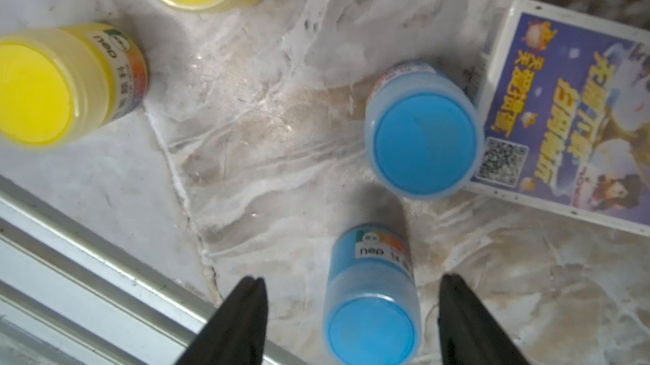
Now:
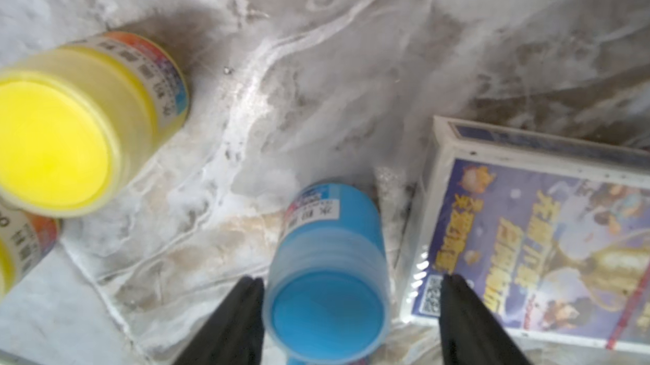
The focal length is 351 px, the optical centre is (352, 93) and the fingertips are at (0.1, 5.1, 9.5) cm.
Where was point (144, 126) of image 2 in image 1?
out of view
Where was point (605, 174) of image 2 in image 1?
out of view
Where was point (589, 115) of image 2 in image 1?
[638, 9]
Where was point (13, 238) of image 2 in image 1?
[118, 70]
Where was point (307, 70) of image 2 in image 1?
out of view
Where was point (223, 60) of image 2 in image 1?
out of view
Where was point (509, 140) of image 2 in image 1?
[567, 10]
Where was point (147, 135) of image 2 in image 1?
out of view
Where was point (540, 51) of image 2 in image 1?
out of view
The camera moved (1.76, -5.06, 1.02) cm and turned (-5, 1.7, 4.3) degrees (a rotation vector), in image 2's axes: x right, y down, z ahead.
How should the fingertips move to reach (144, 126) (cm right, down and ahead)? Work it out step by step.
Same point in image 1: out of view, so can't triangulate
Depth by eye ≈ 8.2 cm
Right of the camera = (x − centre x) × depth / focal length = (144 − 352) × 8.2 / 351 = -4.9 cm
Down from the camera = (y − centre y) × depth / focal length = (126 − 93) × 8.2 / 351 = 0.8 cm
Offset = (right, down, depth) − fingertips = (-4.9, 0.8, 8.2) − (0.1, 5.1, 9.5) = (-5.0, -4.3, -1.3) cm
Is that point where the fingertips would close? no
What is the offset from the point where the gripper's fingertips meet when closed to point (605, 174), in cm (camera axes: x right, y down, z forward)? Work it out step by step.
Same point in image 1: out of view, so can't triangulate
Depth by eye ≈ 9.3 cm
Right of the camera ≈ 6.7 cm
Down from the camera ≈ 2.0 cm
Offset = (right, down, depth) − fingertips = (6.7, 2.0, 9.3) − (0.1, 5.1, 9.5) = (6.6, -3.1, -0.2) cm
Is that point where the fingertips would close? no
